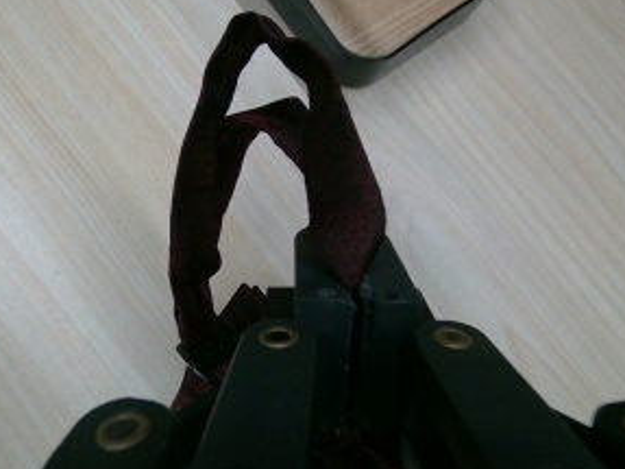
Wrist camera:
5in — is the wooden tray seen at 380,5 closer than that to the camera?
no

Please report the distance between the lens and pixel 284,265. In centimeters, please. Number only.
21.4

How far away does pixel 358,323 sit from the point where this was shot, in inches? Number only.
3.2

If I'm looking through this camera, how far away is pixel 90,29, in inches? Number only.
8.4

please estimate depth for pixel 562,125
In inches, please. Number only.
9.8

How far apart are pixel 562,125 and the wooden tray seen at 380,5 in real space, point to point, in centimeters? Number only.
11.3

